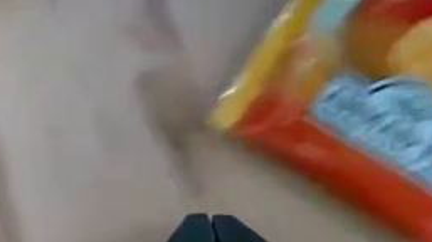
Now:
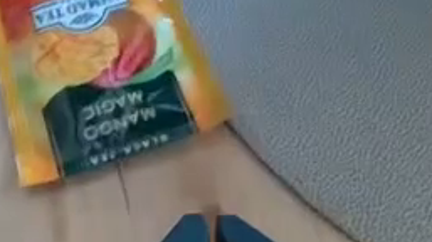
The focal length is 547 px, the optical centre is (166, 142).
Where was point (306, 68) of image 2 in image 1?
out of view
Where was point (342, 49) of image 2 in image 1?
out of view
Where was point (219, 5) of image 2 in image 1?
out of view
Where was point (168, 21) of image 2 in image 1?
out of view
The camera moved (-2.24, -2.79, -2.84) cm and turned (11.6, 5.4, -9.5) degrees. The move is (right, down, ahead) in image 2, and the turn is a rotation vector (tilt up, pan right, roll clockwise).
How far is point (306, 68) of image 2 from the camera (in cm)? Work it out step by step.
Same point in image 1: out of view, so can't triangulate
Estimated depth ≈ 17.8 cm
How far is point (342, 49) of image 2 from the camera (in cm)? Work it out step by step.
Same point in image 1: out of view, so can't triangulate
Estimated depth ≈ 18.1 cm
